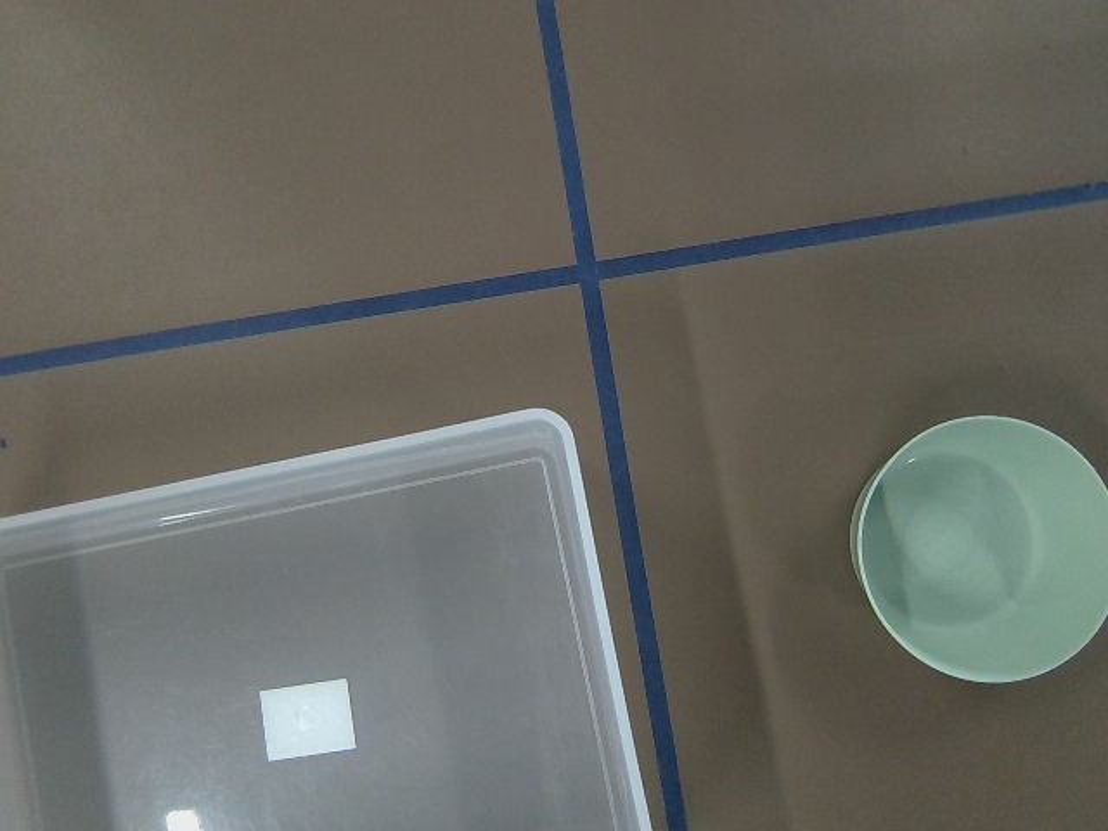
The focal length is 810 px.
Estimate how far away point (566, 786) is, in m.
0.402
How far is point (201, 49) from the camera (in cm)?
43.0
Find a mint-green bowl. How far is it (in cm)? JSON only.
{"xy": [979, 528], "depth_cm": 40.7}
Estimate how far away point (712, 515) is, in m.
0.411
